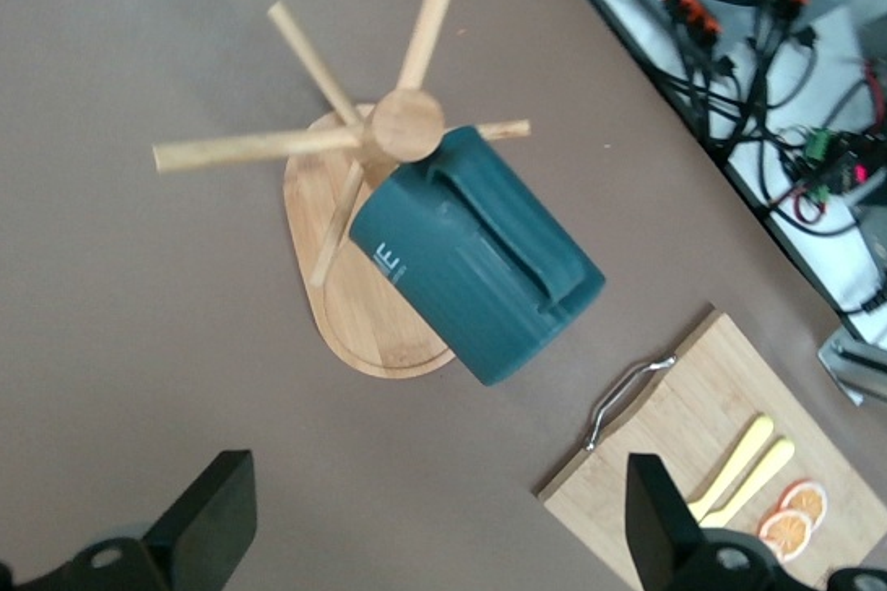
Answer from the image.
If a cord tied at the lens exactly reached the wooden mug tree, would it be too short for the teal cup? no
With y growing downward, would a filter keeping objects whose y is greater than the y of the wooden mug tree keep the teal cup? no
